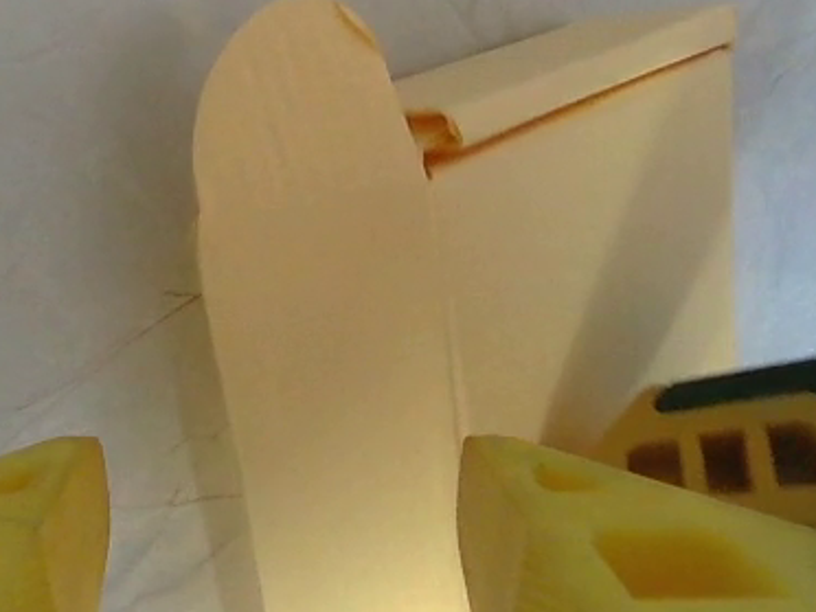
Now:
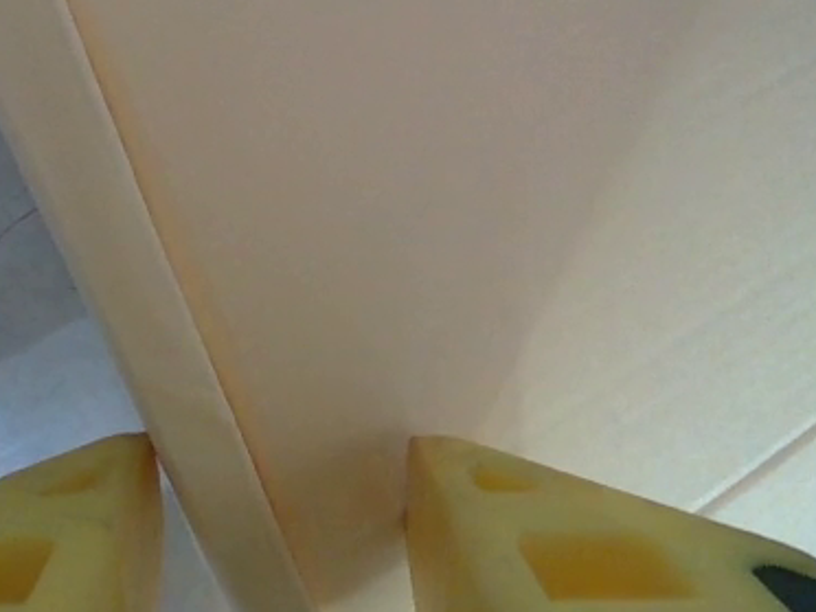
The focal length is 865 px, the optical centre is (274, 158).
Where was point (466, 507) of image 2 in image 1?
on the gripper
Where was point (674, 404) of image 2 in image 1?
[450, 600]
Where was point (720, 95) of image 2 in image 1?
[494, 394]
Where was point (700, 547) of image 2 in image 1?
on the gripper
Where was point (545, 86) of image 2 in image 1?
[398, 399]
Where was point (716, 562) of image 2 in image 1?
on the gripper
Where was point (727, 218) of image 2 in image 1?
hidden
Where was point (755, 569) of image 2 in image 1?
on the gripper
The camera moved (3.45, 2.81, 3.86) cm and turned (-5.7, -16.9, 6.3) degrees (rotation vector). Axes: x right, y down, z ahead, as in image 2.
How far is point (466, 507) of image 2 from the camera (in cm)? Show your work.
In image 1: it moves with the camera, so can't triangulate
Depth ≈ 7.2 cm
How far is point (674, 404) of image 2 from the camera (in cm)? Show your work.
In image 1: (450, 600)
Lens distortion: small
Without the rotation = (450, 600) rotated by (5.7, 16.9, -6.3) degrees = (775, 503)
Shift in x = 775 - 674 = 101 px
Pixels from centre = 775 - 274 = 501 px
Depth = (focal length * move right - pixels from centre * move ahead) / shift = (865 * 3.45 - 501 * 3.86) / 101 = (2984.25 - 1933.86) / 101 = 1050.39 / 101 = 10.4 cm
